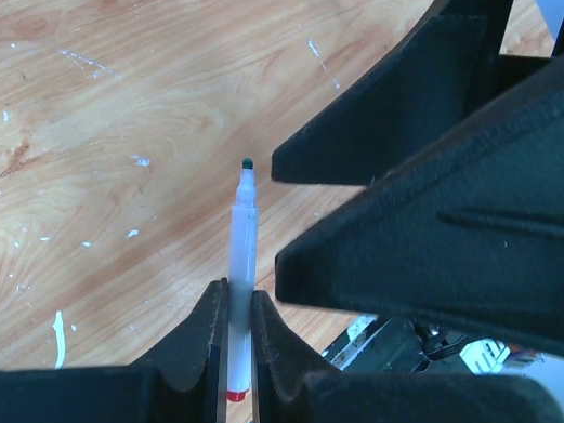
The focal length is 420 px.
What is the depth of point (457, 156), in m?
0.072
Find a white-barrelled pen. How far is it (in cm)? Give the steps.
Location: (244, 235)
Edges: (236, 402), (247, 159)
Size in pixels = sqrt((247 - 236)^2 + (402 - 159)^2) = 243 px
Actual size: about 8.7 cm
Depth = focal length * actual size / size in pixels = 420 * 8.7 / 243 = 15.0 cm
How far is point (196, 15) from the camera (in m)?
0.274
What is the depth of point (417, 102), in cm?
15.1
